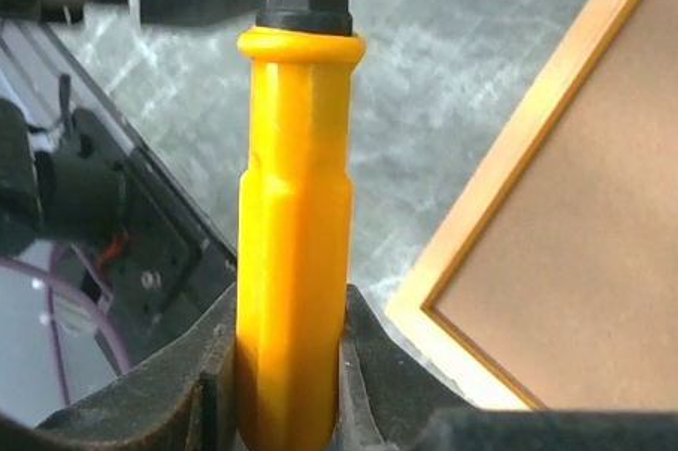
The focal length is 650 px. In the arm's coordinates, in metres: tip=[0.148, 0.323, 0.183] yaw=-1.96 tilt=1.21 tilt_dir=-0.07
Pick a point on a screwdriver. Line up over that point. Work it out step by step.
Screwdriver: pixel (294, 218)
Spot straight below the gripper: (557, 326)
Error right in the image ≈ 0.036 m, after correcting for the viewing angle (in raw pixels, the point is left of the landing spot)
Error up in the image ≈ 0.006 m
Image right, in the arm's axes = (cos(yaw), sin(yaw)) = (cos(-1.96), sin(-1.96)) = (-0.379, -0.925)
Image up, in the arm's axes = (-sin(yaw), cos(yaw)) = (0.925, -0.379)
Move = error right · image right + error up · image up = 0.036 · (-0.379, -0.925) + 0.006 · (0.925, -0.379) = (-0.008, -0.036) m
Target = tip + move = (0.148, 0.323) + (-0.008, -0.036) = (0.140, 0.287) m
Distance to move = √((-0.008)² + (-0.036)²) = 0.037 m
Lined up already (within 0.02 m)? 0.037 ≥ 0.02, so no
